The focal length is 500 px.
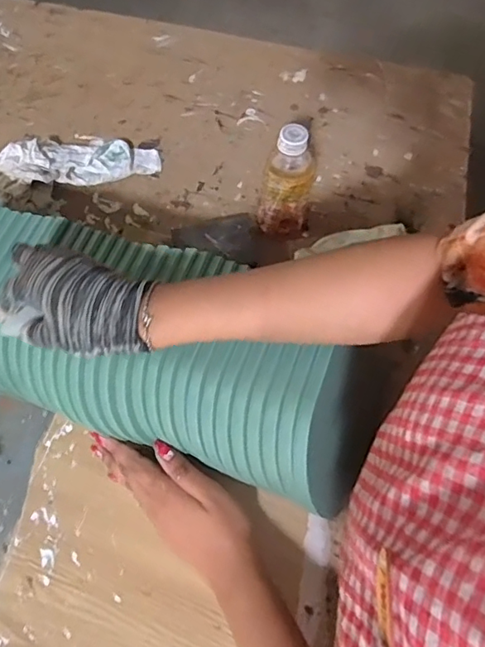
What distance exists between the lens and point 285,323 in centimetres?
38.6

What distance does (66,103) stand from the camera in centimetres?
73.0

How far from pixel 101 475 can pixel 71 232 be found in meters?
0.25

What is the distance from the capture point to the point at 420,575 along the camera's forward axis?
21.4 cm

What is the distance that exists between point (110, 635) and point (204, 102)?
67.5cm

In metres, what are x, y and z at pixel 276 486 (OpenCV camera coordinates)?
(0.025, 0.133, 0.471)

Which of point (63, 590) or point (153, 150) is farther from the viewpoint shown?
point (153, 150)

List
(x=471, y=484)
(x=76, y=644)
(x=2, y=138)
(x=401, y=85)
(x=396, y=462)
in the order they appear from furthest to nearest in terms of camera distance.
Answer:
1. (x=401, y=85)
2. (x=2, y=138)
3. (x=76, y=644)
4. (x=396, y=462)
5. (x=471, y=484)

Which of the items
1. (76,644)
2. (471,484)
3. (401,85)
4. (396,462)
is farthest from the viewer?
(401,85)

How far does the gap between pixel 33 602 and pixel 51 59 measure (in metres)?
0.76

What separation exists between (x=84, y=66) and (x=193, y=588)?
74.7 cm

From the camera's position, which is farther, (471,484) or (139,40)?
(139,40)

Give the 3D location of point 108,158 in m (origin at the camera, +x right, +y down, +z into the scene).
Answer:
(-0.194, -0.241, 0.680)

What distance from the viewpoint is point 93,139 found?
705mm

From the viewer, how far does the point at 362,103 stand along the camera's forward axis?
76.4cm

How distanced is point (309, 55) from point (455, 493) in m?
0.77

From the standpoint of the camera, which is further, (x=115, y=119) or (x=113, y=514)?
(x=115, y=119)

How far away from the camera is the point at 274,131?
0.73 metres

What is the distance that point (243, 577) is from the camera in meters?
0.47

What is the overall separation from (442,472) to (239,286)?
19.7 centimetres

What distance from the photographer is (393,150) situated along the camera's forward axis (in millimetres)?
733

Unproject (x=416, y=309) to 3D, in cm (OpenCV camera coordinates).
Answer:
(12.0, -1.5, 37.9)

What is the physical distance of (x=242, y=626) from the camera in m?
0.45
